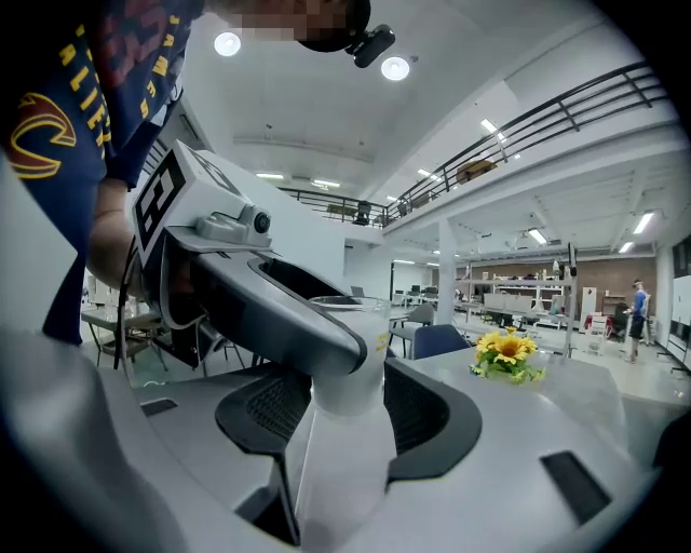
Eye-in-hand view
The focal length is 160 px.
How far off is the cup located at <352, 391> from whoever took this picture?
about 6.7 centimetres
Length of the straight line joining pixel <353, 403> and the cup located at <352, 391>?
about 0.8 centimetres
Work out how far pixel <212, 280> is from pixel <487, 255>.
about 316.6 centimetres
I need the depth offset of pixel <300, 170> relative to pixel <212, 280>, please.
about 572.7 centimetres
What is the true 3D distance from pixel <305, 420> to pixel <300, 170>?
about 745.4 centimetres
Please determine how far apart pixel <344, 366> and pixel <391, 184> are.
about 673.6 centimetres
